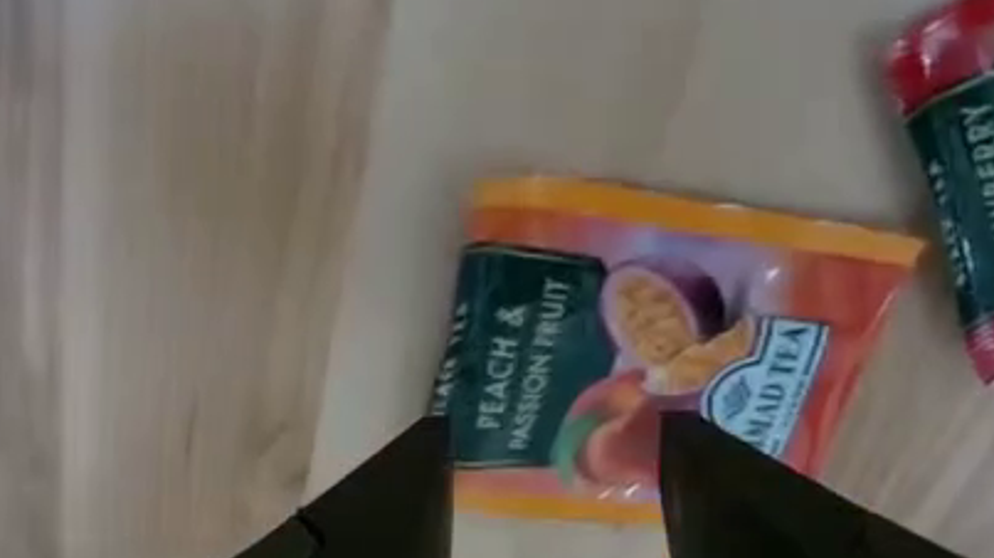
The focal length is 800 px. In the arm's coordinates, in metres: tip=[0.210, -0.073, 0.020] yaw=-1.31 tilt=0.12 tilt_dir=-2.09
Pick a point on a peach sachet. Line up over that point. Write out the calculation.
Peach sachet: pixel (667, 346)
Spot straight below the gripper: (530, 343)
Error right in the image ≈ 0.024 m
Error up in the image ≈ -0.002 m
Image right, in the arm's axes = (cos(yaw), sin(yaw)) = (cos(-1.31), sin(-1.31)) = (0.258, -0.966)
Image up, in the arm's axes = (-sin(yaw), cos(yaw)) = (0.966, 0.258)
Move = error right × image right + error up × image up = 0.024 × (0.258, -0.966) + (-0.002) × (0.966, 0.258) = (0.004, -0.024) m
New position = tip + move = (0.210, -0.073) + (0.004, -0.024) = (0.214, -0.097) m
Distance to move = √(0.004² + (-0.024)²) = 0.024 m
Lined up already (within 0.02 m)? 0.024 ≥ 0.02, so no
